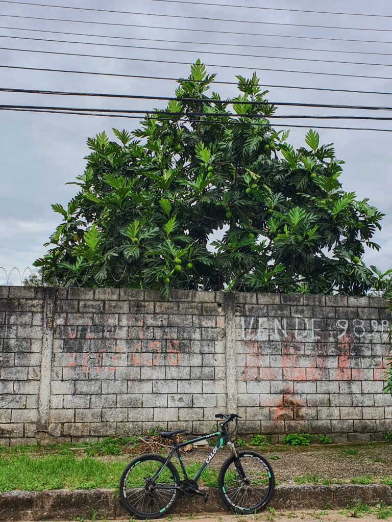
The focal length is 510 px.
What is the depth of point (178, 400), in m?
7.55
